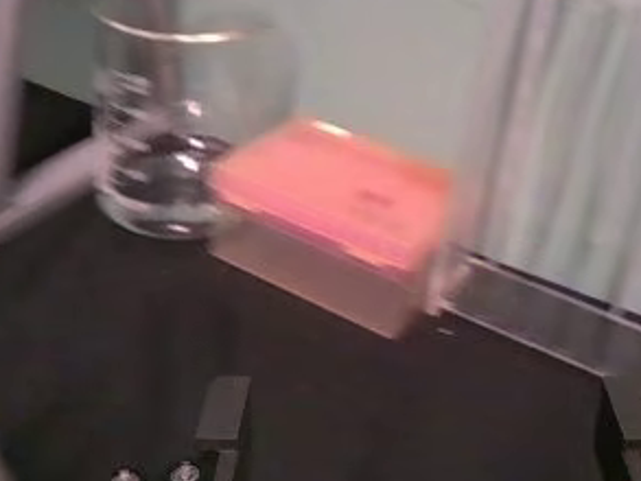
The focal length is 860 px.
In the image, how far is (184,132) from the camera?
1.435ft

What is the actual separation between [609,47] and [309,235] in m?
0.167

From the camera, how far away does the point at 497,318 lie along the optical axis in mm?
432

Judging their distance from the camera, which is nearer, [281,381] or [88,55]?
[281,381]

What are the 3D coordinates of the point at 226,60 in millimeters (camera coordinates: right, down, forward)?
(-46, -88, 418)

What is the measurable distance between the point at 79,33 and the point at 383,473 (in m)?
0.366

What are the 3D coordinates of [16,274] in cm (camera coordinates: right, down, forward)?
(-14.6, 1.5, 43.2)

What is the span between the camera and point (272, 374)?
389 millimetres

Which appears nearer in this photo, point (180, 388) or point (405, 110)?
point (180, 388)

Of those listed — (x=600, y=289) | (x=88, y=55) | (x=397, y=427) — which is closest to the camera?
(x=397, y=427)

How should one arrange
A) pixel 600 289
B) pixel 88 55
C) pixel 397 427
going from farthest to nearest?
1. pixel 88 55
2. pixel 600 289
3. pixel 397 427

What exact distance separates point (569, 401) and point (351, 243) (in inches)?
4.77

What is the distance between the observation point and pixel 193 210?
46.0cm

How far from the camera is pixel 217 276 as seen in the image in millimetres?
444

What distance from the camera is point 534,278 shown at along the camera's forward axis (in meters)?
0.470

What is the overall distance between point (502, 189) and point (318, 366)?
0.138 meters

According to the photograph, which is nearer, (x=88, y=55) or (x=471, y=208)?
(x=471, y=208)

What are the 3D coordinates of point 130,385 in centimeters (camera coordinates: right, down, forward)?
(-7.9, 6.0, 37.8)

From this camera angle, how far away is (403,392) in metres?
0.388

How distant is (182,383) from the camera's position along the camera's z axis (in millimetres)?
381

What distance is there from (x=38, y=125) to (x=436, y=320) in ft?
0.950

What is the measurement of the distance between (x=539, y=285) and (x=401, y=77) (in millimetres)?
133

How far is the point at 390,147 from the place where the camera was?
0.482 m
